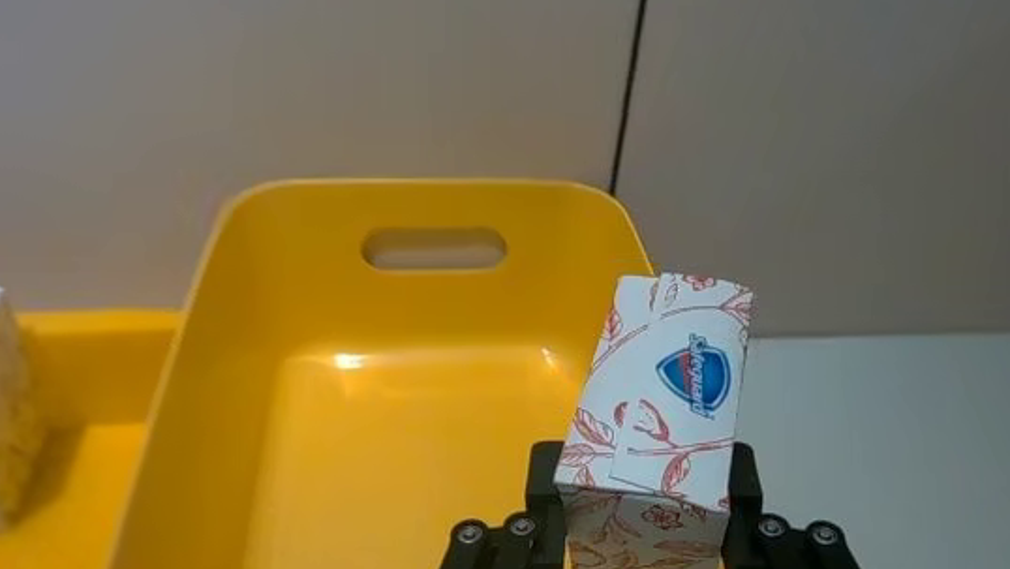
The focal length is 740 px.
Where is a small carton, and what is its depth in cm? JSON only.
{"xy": [644, 462], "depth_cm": 15.1}
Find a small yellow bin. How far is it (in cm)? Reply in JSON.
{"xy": [350, 408], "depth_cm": 42.0}
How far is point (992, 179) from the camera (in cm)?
45.0
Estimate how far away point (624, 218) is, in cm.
39.4
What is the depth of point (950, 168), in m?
0.440
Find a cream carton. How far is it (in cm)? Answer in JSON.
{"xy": [15, 417], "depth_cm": 33.5}
